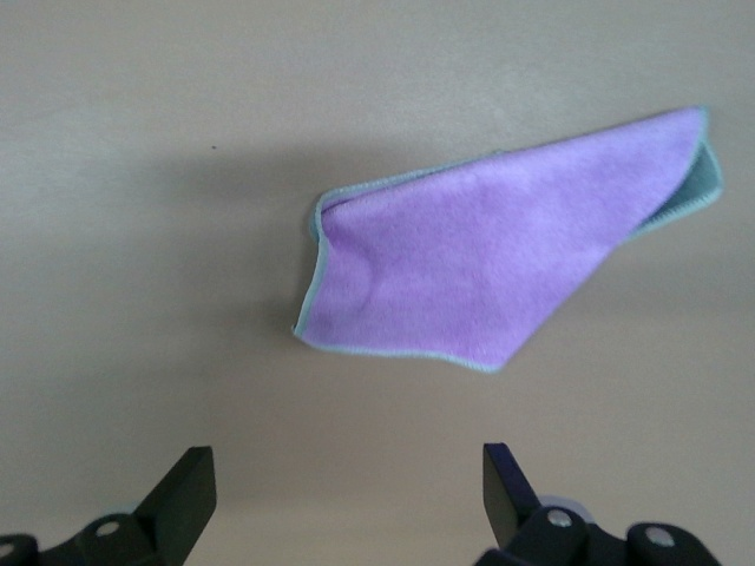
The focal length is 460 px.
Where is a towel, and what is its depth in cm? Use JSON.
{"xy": [446, 262], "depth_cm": 29.2}
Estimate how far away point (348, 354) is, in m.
0.316
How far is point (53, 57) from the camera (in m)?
0.266
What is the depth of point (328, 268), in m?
0.290
